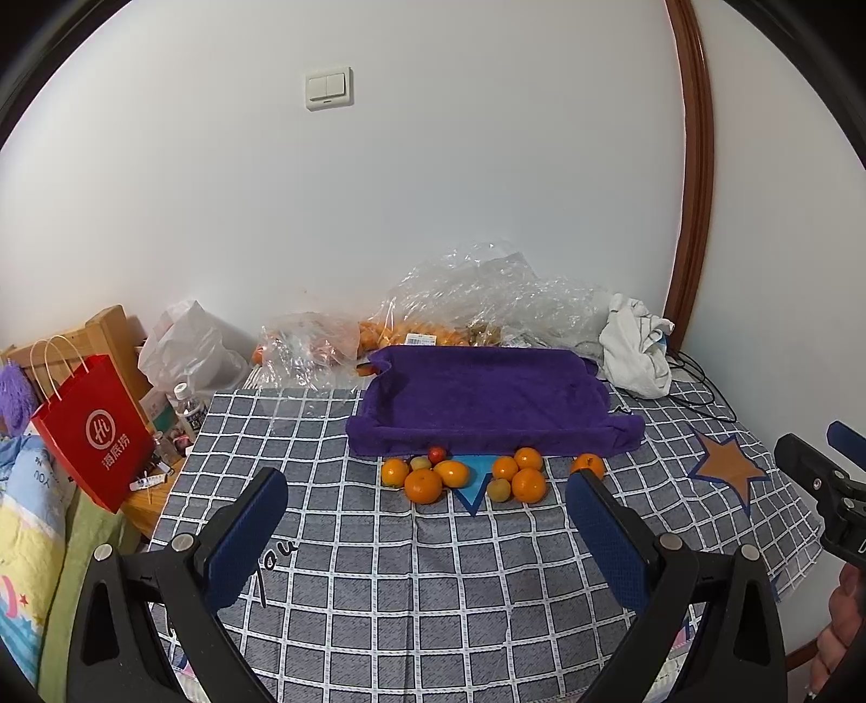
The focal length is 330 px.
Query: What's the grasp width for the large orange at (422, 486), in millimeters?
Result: Approximately 43 millimeters.
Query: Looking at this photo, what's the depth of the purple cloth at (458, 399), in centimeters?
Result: It's 50.2 centimeters away.
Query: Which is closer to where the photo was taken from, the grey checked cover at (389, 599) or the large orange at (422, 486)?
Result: The grey checked cover is the nearer one.
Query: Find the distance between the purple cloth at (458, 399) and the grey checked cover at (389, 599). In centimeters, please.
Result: Roughly 31.0 centimeters in a straight line.
